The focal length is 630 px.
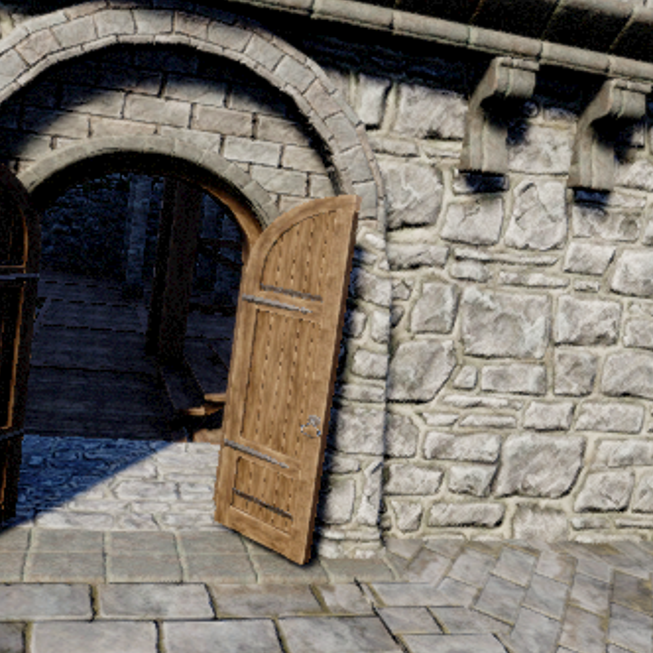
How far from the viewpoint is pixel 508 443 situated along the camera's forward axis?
5.82 m

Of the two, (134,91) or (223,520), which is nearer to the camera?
(134,91)

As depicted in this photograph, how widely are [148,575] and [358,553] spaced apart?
166cm

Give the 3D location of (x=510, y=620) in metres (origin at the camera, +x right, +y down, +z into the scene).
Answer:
(1.21, 2.00, 4.80)

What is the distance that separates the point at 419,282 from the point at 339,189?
1.03 m

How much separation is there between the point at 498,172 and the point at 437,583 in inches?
124

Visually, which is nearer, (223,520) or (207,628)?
(207,628)

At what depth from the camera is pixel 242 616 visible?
417cm

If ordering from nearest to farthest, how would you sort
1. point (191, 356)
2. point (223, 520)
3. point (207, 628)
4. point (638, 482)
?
point (207, 628) < point (223, 520) < point (638, 482) < point (191, 356)

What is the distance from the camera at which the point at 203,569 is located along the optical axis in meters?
4.52

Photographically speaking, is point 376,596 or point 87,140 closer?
point 87,140

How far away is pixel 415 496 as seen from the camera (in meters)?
5.60

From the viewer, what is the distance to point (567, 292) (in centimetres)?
573

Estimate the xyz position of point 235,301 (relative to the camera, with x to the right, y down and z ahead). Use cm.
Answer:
(-276, -76, 1820)

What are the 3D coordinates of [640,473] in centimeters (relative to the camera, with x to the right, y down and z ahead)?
(277, 129, 638)

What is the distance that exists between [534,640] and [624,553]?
2052mm

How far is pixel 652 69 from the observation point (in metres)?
5.22

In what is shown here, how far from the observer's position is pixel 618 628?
4955 millimetres

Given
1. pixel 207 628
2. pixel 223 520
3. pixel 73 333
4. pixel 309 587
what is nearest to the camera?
pixel 207 628

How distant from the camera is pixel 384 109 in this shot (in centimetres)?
483

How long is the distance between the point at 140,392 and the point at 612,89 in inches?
250

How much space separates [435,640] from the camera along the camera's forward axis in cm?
434

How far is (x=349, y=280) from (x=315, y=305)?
11.6 inches
